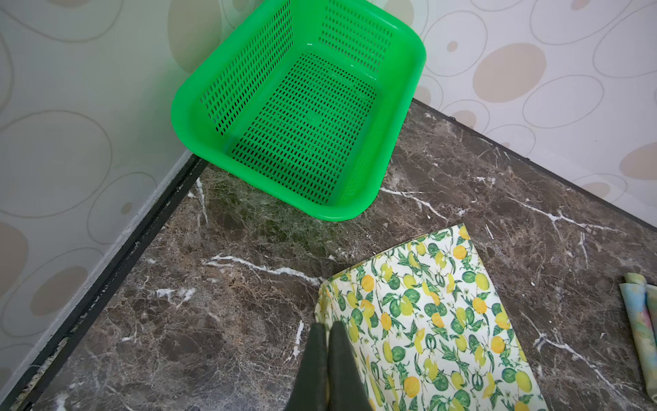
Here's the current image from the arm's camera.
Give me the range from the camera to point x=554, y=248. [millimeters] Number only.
429
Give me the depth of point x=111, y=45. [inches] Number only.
8.8
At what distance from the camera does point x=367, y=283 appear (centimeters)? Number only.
33.1
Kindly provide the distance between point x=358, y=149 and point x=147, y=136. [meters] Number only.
0.311
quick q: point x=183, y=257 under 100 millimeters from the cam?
No
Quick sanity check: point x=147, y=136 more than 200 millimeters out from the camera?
Yes
